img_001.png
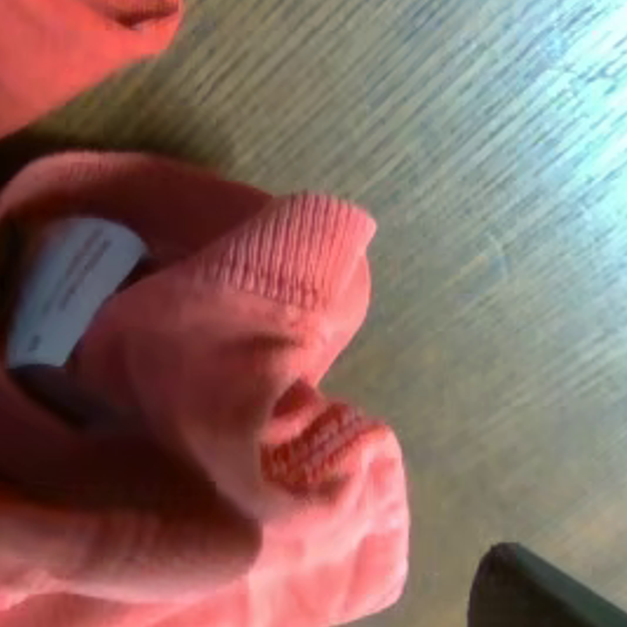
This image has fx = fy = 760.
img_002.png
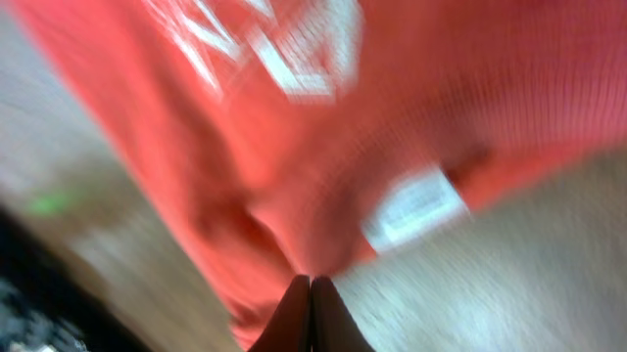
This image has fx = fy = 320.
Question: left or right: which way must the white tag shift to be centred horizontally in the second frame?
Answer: left

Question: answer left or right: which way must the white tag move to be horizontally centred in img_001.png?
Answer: right

